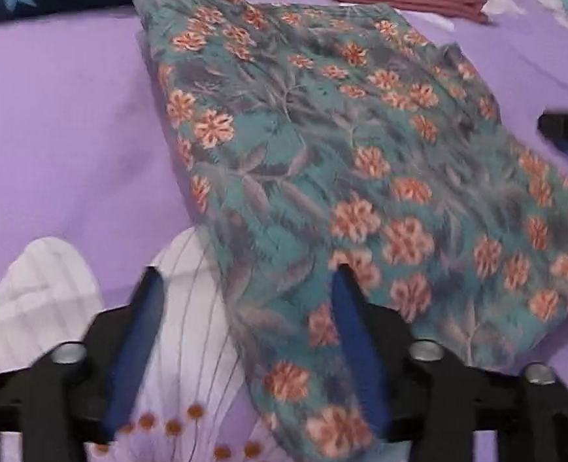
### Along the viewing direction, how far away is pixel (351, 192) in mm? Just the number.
166

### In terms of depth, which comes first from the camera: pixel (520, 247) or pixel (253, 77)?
pixel (520, 247)

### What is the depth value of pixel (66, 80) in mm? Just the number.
226

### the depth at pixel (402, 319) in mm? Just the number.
94

